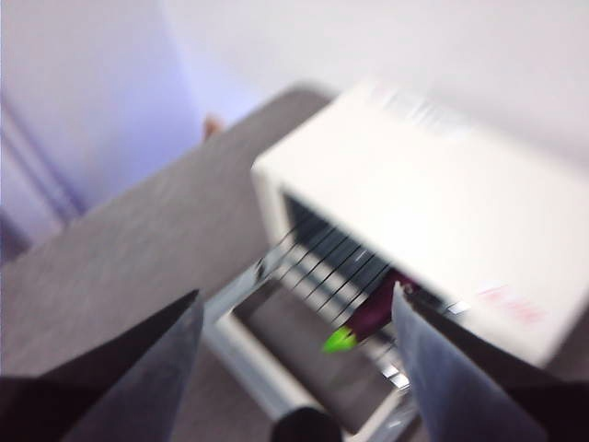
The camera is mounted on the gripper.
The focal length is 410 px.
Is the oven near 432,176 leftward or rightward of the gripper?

right

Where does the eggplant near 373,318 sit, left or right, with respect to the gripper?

right

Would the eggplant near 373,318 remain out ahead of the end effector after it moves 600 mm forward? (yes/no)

no

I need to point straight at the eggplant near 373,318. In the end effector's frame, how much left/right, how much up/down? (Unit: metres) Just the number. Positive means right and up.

(0.080, -0.196)

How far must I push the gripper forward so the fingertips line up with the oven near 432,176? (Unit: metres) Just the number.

0.314

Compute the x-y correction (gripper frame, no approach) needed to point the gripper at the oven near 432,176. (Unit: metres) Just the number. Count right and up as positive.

(0.140, -0.045)

